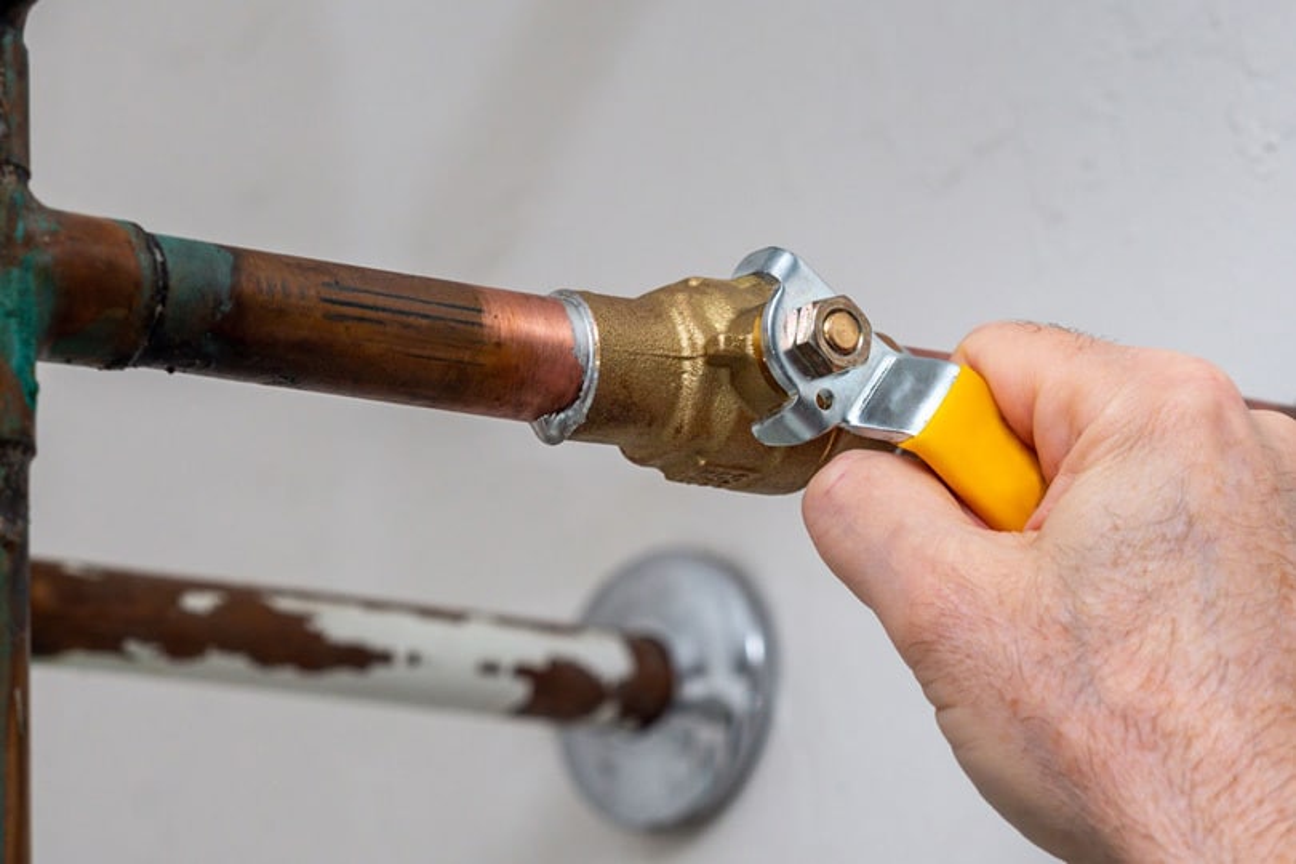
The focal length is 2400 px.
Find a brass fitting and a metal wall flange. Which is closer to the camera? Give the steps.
Brass fitting: at (696, 388), depth: about 38.7 cm
Metal wall flange: at (701, 700), depth: about 57.0 cm
Comparison: 38.7 < 57.0
Closer: brass fitting
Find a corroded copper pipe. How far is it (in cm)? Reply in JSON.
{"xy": [344, 647], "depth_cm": 51.5}
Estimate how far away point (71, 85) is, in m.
0.682
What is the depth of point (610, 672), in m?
0.562
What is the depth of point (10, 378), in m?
0.333
